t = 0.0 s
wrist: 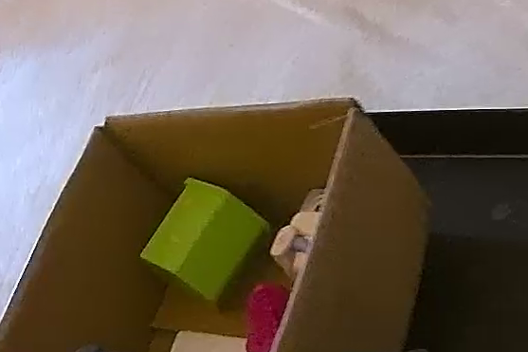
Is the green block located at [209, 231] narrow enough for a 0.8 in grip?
no
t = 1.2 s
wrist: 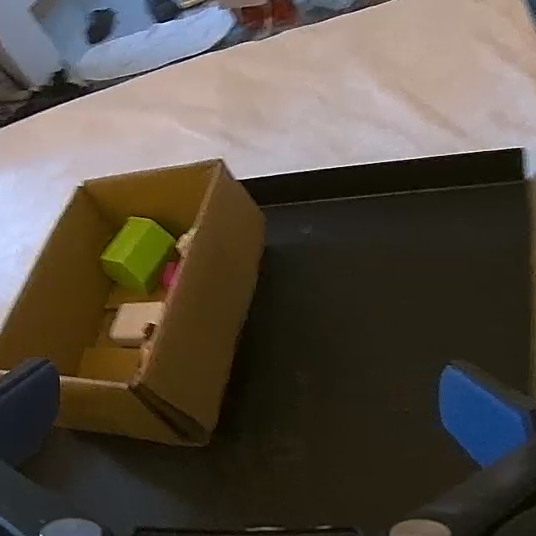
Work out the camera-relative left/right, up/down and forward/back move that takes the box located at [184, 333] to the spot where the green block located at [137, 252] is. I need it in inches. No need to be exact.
2 to the left, 2 up and 4 forward
